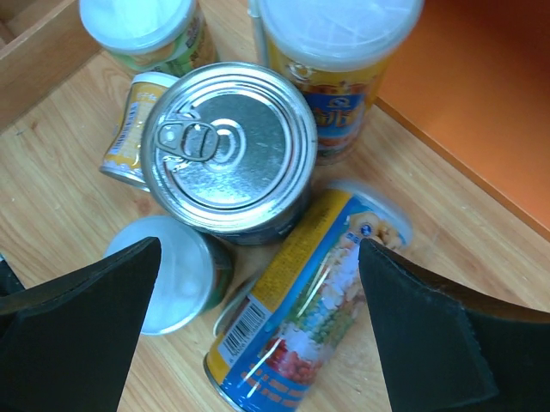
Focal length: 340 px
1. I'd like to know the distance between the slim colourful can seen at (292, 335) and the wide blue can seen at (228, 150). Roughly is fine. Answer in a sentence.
The direct distance between the slim colourful can seen at (292, 335) and the wide blue can seen at (228, 150) works out to 10 cm.
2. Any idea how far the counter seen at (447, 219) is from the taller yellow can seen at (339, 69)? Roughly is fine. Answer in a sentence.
The estimated distance from the taller yellow can seen at (339, 69) to the counter seen at (447, 219) is 17 cm.
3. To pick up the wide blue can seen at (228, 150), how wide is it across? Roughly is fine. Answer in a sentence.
The wide blue can seen at (228, 150) is approximately 9 cm in width.
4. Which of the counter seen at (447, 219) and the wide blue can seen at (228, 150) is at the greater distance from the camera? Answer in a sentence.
Comparing the counter seen at (447, 219) with the wide blue can seen at (228, 150), the object at greater depth is the counter.
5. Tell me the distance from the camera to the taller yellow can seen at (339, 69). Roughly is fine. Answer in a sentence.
The taller yellow can seen at (339, 69) sits 13 cm from the camera.
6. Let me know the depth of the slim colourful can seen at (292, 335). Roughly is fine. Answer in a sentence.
Along the camera's viewing axis, the slim colourful can seen at (292, 335) is 18 cm out.
